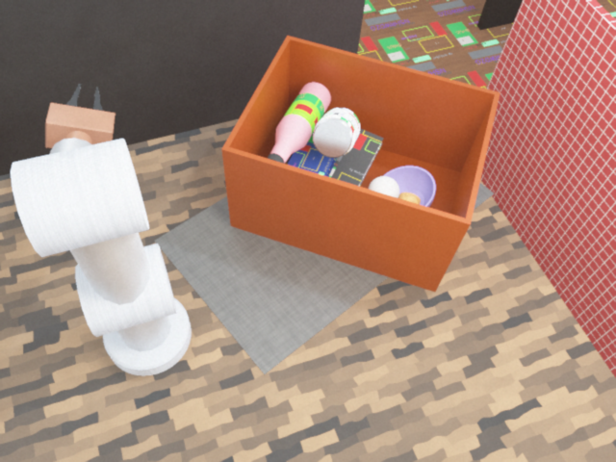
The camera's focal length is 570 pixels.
1. Say the depth of point 184,192.
Options: 44.4 inches | 9.3 inches | 20.4 inches | 4.3 inches
44.4 inches
2. Say the depth of the jar at pixel 336,133.
Options: 18.6 inches | 37.9 inches | 9.1 inches | 4.5 inches
37.9 inches
3. Say the depth of the bottle at pixel 300,121.
Options: 60.3 inches | 39.7 inches
39.7 inches
